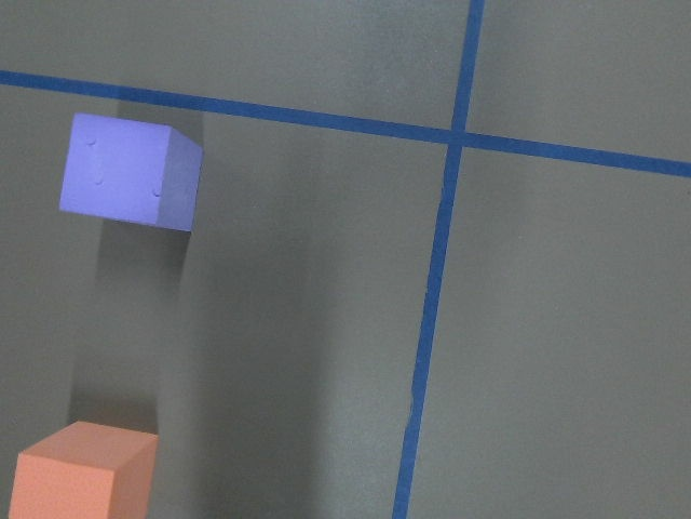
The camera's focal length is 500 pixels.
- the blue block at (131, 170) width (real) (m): 0.082
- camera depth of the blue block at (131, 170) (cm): 29.8
